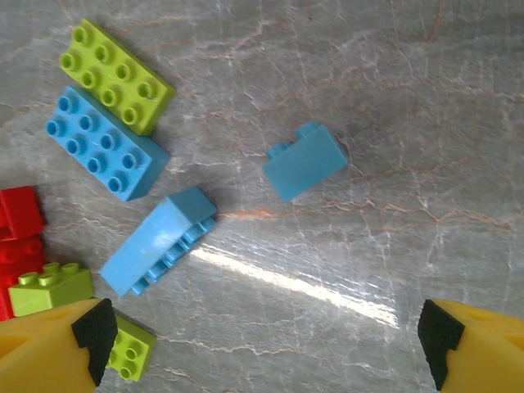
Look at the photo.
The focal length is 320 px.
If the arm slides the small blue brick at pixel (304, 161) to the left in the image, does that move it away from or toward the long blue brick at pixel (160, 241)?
toward
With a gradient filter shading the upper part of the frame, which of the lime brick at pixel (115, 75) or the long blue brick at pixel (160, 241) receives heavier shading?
the lime brick
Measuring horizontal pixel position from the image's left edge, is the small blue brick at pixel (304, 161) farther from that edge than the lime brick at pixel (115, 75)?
yes
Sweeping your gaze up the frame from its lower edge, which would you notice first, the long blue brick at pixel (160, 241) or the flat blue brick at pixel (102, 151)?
the long blue brick
